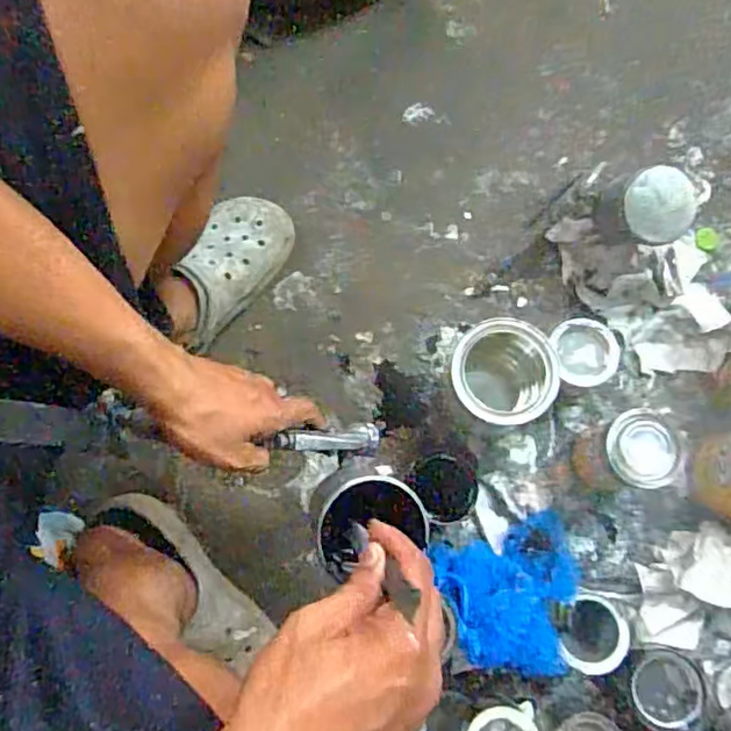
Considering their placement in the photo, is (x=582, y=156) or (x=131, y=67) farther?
(x=582, y=156)

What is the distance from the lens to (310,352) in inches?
31.95

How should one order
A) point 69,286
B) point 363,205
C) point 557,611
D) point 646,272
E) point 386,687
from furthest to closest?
point 363,205
point 646,272
point 557,611
point 69,286
point 386,687

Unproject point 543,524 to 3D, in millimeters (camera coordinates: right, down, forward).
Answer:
(193, 171, 747)

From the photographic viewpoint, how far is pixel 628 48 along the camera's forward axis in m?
0.900

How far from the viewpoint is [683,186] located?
0.682 m

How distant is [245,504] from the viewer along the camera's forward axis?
2.543 feet

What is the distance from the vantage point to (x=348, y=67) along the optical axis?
0.887m

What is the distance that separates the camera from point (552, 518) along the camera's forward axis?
2.466ft

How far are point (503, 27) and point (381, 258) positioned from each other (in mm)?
376

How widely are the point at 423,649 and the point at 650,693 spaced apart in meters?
0.454

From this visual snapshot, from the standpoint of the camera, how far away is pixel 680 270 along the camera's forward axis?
80.5cm

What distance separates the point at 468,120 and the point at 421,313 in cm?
27.1

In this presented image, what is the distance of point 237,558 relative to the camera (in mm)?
760

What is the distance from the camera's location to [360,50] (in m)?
0.891

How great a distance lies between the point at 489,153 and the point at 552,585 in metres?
0.522

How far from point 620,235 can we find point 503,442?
0.281m

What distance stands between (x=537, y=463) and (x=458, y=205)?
330 millimetres

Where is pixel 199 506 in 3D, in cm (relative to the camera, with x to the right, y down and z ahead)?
(-18.6, 15.6, 77.0)

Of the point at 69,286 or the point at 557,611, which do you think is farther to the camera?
the point at 557,611

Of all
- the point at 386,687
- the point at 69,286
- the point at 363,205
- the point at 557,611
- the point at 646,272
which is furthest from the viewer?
the point at 363,205

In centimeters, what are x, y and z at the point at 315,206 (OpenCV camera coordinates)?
(-6.2, -20.2, 84.7)

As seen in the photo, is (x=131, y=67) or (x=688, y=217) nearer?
(x=131, y=67)
